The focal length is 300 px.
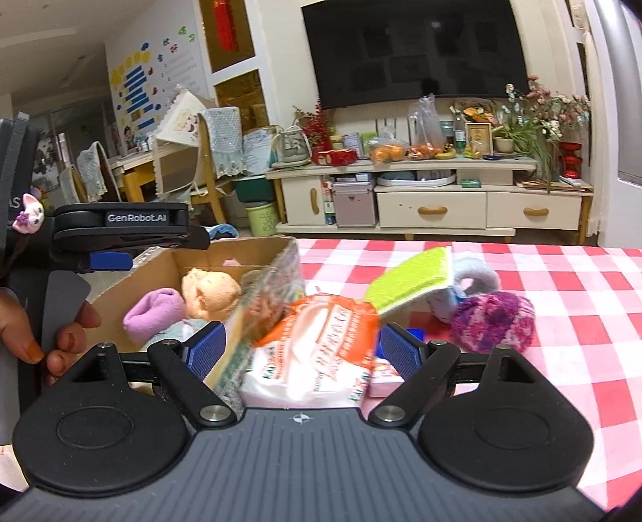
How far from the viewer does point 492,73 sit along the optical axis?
3.352 feet

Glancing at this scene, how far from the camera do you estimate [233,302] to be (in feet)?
1.17

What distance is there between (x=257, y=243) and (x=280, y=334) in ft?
0.51

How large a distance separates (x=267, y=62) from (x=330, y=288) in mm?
1647

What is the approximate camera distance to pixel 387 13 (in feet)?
3.58

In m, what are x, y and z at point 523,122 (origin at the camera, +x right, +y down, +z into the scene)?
(1.024, -0.614, 1.015)

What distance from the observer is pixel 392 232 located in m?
1.37

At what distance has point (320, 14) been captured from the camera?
1.22 m

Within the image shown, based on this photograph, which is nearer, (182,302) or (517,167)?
(182,302)

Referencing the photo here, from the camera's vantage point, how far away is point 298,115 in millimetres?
1582

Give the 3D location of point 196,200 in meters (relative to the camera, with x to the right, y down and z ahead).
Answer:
(-0.634, -0.306, 1.643)

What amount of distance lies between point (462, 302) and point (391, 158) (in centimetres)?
111.7

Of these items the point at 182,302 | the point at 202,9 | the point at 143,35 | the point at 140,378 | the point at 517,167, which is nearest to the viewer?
the point at 140,378

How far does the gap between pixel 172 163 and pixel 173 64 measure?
1041mm

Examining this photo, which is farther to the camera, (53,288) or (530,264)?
(530,264)

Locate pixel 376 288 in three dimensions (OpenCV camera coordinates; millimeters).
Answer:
(83, 40, 341)

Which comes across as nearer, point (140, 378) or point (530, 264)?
point (140, 378)

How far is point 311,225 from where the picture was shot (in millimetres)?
1574

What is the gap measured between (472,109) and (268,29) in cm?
125.0

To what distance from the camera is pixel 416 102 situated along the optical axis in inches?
46.48

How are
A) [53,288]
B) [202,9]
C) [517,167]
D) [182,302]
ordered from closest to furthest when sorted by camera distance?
[53,288]
[182,302]
[517,167]
[202,9]

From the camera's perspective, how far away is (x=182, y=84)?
185.9 cm

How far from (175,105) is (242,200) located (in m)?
0.72
